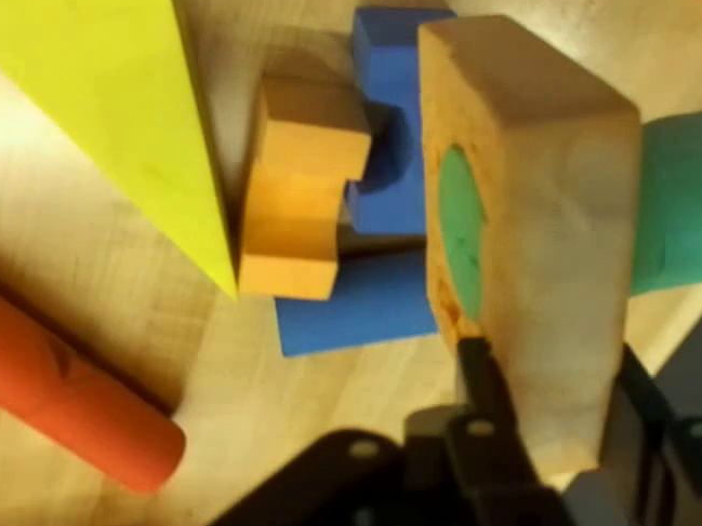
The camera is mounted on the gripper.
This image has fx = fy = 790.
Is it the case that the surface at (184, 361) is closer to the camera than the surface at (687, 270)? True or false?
False.

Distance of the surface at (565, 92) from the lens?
5.4 inches or so.

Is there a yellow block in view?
Yes, there is a yellow block in view.

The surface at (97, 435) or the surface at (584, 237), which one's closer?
Pretty sure it's the surface at (584, 237).

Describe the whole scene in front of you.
My black gripper is holding a wooden block with a green round patch on its side, above a light wooden surface. Several colored blocks lie on the surface, including yellow, orange, blue and green ones. A red-orange cylinder lies on the left.

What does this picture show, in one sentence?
It shows a gripper holding a wooden block over a wooden surface scattered with colorful toy blocks.

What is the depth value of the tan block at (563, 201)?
Looks like 5.2 inches.

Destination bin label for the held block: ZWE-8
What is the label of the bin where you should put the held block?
The held block should go in the bin labeled ZWE-8.

